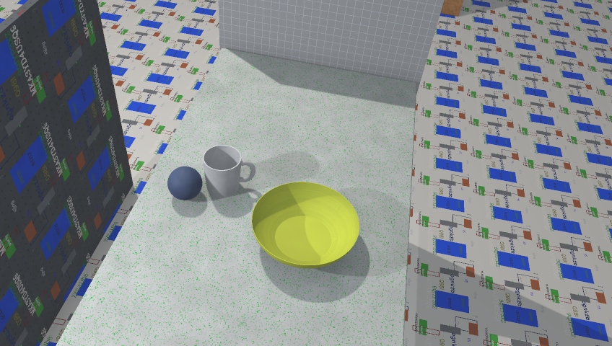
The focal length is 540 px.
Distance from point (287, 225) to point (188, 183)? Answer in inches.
8.0 inches.
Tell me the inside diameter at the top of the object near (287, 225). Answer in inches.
7.7 inches.
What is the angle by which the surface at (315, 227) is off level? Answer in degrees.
0°.
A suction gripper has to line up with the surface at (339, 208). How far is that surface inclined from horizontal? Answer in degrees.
51°.
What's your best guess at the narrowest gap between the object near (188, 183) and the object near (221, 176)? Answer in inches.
0.3 inches.
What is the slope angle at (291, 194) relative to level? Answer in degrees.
51°.
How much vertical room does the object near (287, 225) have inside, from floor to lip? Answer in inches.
2.0 inches.
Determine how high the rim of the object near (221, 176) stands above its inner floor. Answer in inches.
2.8 inches.
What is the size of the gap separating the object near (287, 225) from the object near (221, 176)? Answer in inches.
2.5 inches.
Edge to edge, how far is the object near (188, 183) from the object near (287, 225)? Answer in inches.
4.8 inches.
